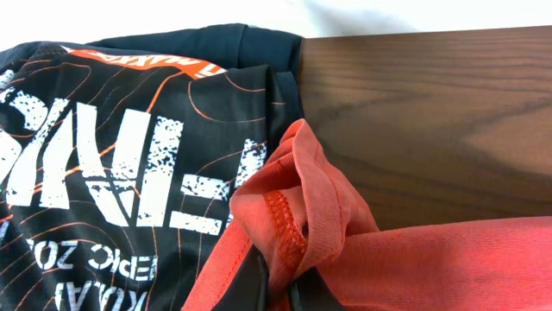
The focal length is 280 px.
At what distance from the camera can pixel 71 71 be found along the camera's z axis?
0.14 m

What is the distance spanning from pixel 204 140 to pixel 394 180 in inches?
6.11

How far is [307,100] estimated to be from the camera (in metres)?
0.26

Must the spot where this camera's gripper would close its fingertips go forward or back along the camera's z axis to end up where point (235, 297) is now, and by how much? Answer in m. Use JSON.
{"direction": "back", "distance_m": 0.037}

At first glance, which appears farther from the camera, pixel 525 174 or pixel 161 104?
pixel 525 174

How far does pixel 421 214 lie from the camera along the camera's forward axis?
204 millimetres

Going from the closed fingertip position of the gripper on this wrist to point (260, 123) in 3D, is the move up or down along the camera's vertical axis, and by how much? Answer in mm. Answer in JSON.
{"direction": "up", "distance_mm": 48}

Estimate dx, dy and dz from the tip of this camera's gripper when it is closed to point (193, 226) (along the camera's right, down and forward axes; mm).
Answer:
(-37, -2, 30)

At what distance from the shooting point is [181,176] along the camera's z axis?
123 millimetres

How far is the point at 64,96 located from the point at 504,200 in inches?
10.83

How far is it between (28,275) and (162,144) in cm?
8.4

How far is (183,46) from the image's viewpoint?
232 mm

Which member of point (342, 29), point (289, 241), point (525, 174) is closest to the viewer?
point (289, 241)

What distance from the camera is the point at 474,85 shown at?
8.94 inches

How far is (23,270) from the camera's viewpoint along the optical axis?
0.406ft

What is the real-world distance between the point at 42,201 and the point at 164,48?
0.517ft

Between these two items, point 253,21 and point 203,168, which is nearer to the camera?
point 203,168

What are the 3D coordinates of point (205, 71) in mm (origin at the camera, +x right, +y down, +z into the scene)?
(-35, -41, 136)

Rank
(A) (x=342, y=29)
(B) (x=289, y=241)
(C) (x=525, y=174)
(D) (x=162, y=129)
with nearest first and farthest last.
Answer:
(B) (x=289, y=241), (D) (x=162, y=129), (C) (x=525, y=174), (A) (x=342, y=29)

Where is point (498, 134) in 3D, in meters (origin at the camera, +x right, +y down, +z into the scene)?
(0.168, -0.016, 0.211)

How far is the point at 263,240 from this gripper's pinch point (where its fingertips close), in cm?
1.5

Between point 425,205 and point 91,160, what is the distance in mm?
210

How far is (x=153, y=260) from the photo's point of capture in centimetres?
12.5

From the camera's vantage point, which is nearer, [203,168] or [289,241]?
[289,241]

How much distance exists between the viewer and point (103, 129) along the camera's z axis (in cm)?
12.1

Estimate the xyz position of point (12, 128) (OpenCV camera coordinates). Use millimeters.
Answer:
(-125, -13, 130)

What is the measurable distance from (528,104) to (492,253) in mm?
142
